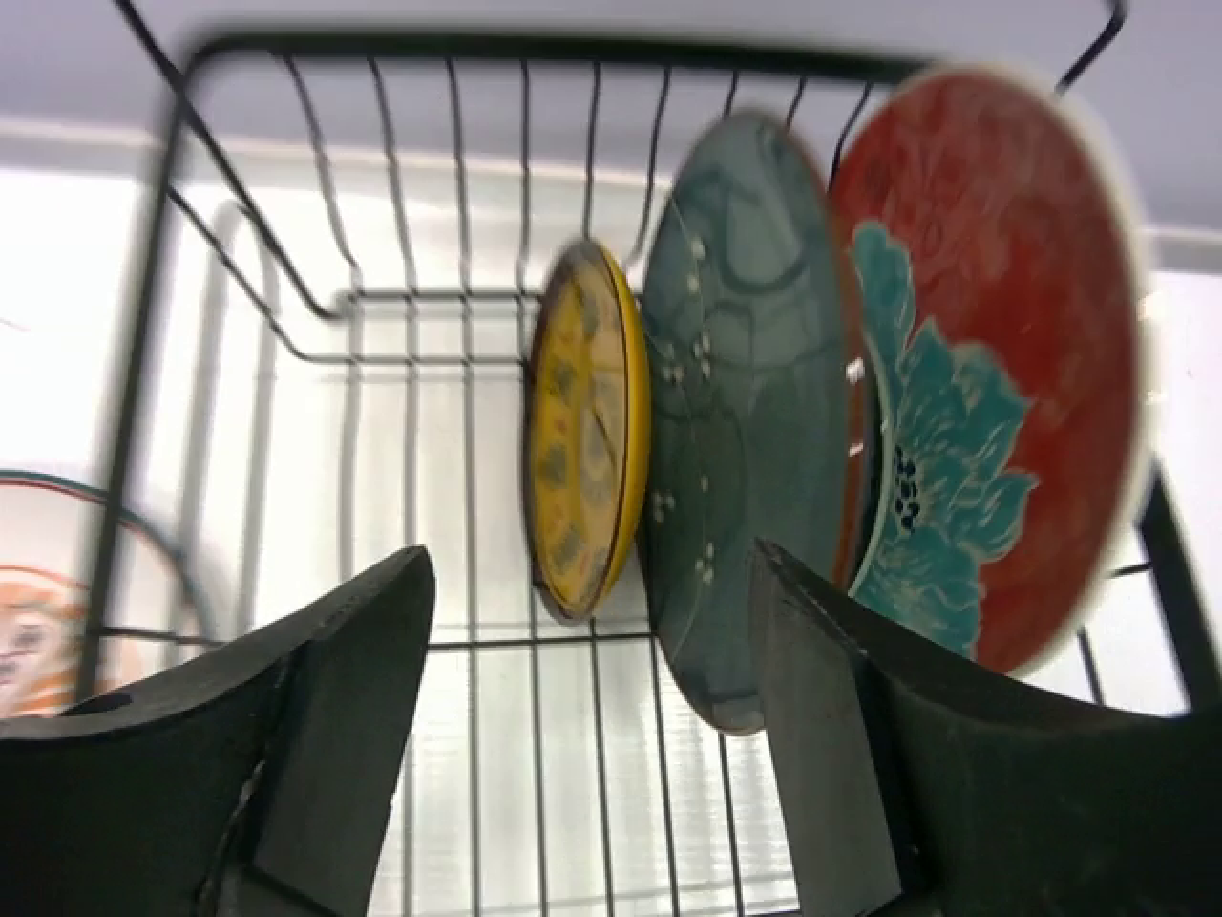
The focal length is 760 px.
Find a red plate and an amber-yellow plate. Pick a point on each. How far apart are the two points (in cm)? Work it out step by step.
Red plate: pixel (969, 182), depth ≈ 24.2 cm
Amber-yellow plate: pixel (587, 373), depth ≈ 28.1 cm
Gap in the image plane ≈ 13.7 cm
Depth gap = 28.1 - 24.2 = 3.9 cm
Total distance = √(gap in the image plane² + depth gap²) = √(13.7² + 3.9²) = 14.2 cm
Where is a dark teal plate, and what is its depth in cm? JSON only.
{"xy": [753, 304], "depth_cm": 22.6}
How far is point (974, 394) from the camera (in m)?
0.254
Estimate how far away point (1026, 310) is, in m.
0.226
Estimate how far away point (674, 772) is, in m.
0.328
